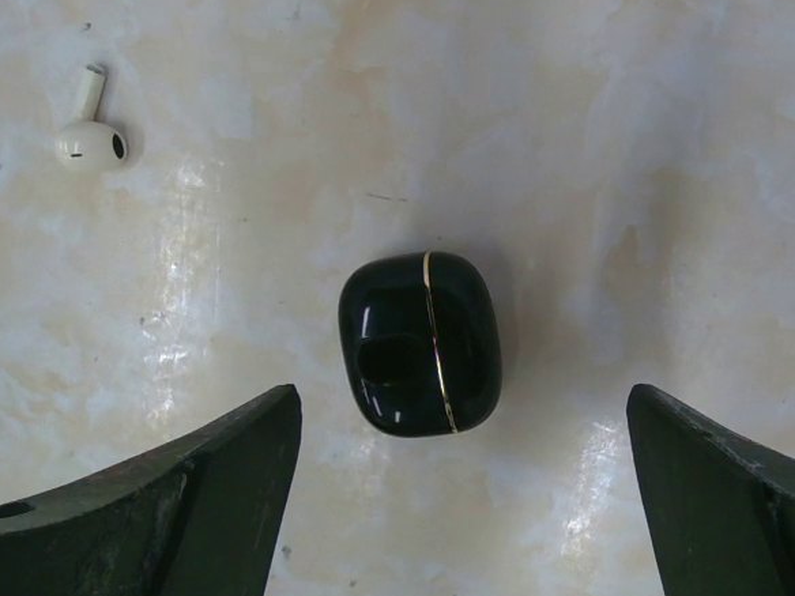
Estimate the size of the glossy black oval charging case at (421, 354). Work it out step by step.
Real size ≈ 5.1 cm
Edges: (409, 254), (431, 434)
Size in the image = √((431 - 409)² + (434 - 254)²) = 181 px
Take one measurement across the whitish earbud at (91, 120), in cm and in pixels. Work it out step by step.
Real size ≈ 3.2 cm
Edges: (91, 65), (91, 170)
Size in the image = 170 - 65 = 105 px
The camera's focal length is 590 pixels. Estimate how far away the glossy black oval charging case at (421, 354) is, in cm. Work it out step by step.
Distance from the camera = focal length × real size / size in the image = 590 × 5.1 / 181 = 16.6 cm
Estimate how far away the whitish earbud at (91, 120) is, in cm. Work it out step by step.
Distance from the camera = focal length × real size / size in the image = 590 × 3.2 / 105 = 18.0 cm
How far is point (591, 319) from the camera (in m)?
0.18
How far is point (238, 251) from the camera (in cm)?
18.6
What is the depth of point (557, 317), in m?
0.18
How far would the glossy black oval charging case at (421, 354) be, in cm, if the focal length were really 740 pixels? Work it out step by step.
Distance from the camera = focal length × real size / size in the image = 740 × 5.1 / 181 = 20.9 cm
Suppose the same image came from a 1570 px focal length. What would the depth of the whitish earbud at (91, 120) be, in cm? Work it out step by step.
Distance from the camera = focal length × real size / size in the image = 1570 × 3.2 / 105 = 47.8 cm
